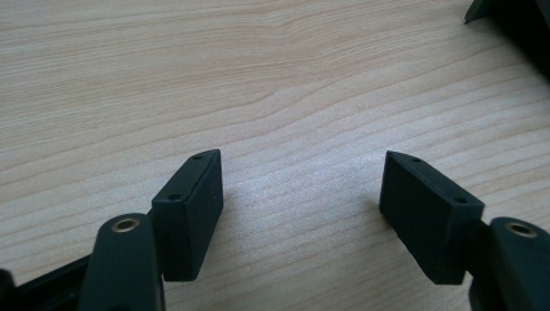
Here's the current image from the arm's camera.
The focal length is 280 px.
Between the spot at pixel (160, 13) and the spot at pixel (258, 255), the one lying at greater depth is the spot at pixel (160, 13).
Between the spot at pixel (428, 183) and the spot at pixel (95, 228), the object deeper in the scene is the spot at pixel (95, 228).
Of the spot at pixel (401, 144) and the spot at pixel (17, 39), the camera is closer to the spot at pixel (401, 144).
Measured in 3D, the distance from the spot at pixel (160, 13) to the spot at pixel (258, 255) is 151 millimetres.
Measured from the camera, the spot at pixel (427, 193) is 71 millimetres away.
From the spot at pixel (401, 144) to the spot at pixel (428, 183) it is 58 millimetres.
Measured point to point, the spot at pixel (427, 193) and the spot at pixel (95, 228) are 113 millimetres apart.
